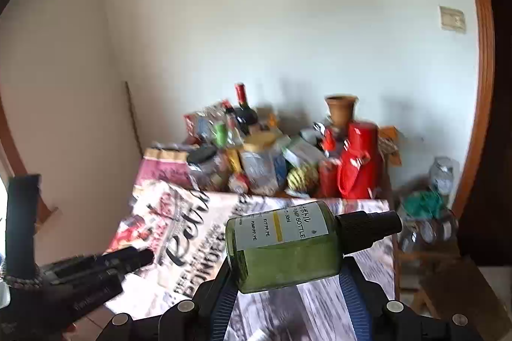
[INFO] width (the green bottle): 3.7 cm
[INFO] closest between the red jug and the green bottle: The green bottle
